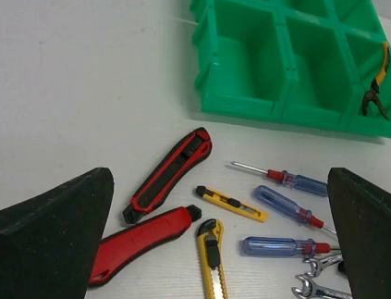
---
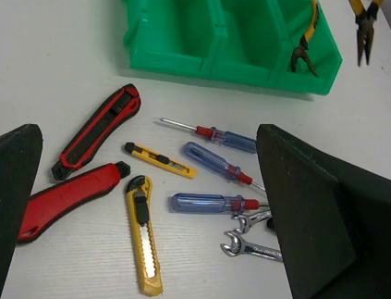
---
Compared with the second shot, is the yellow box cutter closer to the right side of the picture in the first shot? Yes
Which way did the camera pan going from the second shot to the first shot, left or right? Left
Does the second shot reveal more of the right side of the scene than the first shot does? Yes
